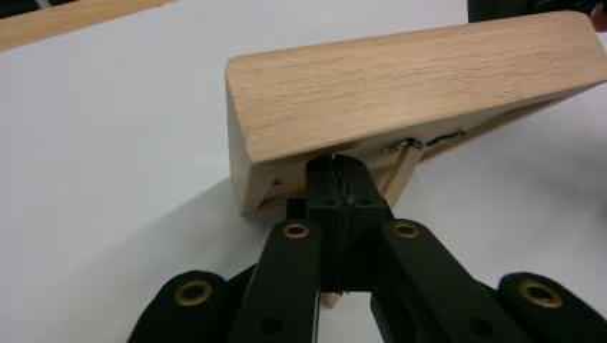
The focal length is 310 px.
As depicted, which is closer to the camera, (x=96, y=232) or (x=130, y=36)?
(x=96, y=232)

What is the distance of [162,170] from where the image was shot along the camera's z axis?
0.642 ft

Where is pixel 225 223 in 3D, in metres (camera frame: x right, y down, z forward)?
(-0.045, 0.030, 0.178)

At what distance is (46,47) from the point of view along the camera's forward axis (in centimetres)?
25.9

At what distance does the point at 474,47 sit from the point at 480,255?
13.3 centimetres

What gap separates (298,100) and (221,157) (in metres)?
0.141

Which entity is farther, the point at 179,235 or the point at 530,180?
the point at 530,180

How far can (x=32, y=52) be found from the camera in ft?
0.834

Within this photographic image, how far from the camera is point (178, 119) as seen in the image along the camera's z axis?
22.2 cm

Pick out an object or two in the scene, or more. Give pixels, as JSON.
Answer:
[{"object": "thin strip", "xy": [400, 172]}]

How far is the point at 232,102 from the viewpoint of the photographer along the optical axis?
0.247 feet

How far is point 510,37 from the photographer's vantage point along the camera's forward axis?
0.318 ft

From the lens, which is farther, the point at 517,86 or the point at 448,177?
the point at 448,177

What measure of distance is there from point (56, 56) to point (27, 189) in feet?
0.443

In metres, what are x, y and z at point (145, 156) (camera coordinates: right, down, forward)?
(-0.103, -0.010, 0.201)

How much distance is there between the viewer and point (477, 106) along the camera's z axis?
0.085 m

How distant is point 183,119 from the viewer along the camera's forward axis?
8.77 inches

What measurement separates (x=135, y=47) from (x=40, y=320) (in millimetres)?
218
